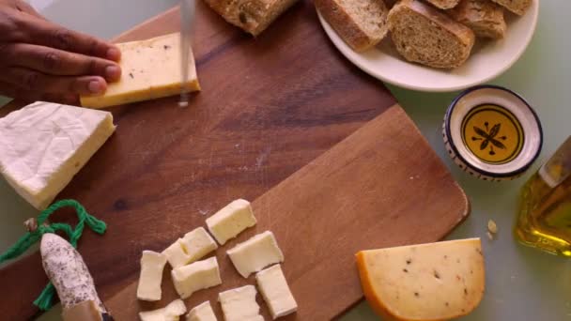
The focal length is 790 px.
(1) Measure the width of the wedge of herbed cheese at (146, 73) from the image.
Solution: around 0.050 m
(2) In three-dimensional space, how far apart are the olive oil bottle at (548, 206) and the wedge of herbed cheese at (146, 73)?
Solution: around 0.336 m
